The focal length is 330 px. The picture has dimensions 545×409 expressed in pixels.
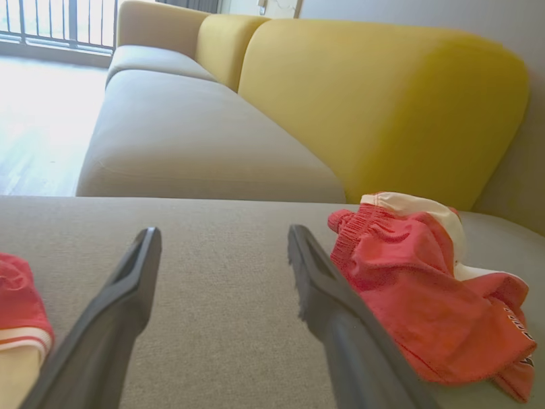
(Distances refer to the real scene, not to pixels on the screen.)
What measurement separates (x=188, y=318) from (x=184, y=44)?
2.784 m

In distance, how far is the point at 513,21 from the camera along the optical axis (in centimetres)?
82.7

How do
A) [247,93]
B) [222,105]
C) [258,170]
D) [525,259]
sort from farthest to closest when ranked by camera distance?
[247,93], [222,105], [258,170], [525,259]

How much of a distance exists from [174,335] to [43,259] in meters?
0.146

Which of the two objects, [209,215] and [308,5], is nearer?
[209,215]

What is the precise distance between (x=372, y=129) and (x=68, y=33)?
12.333ft

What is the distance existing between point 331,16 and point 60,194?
4.489 ft

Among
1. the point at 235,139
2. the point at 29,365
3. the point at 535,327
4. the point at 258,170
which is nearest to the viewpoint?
the point at 29,365

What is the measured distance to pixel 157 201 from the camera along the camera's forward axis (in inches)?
16.54

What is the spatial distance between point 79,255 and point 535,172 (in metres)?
0.911

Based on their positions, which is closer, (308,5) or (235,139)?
(235,139)

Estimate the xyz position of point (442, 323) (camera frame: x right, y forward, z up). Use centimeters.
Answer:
(13.0, 27.1, -9.2)

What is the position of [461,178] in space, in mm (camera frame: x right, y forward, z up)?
(428, 817, 60)

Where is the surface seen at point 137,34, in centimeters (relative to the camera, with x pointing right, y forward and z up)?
(-106.9, 249.1, 136.4)

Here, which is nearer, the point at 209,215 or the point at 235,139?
the point at 209,215

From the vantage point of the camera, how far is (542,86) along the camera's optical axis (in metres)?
0.765

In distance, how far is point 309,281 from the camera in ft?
0.280

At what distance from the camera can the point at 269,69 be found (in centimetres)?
132.8

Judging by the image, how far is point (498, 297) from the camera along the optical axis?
0.336 metres

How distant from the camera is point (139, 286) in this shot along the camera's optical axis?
78 millimetres

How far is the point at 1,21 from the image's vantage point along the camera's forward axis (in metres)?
2.903

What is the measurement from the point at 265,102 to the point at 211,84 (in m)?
0.303

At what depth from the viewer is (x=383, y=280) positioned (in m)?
0.287
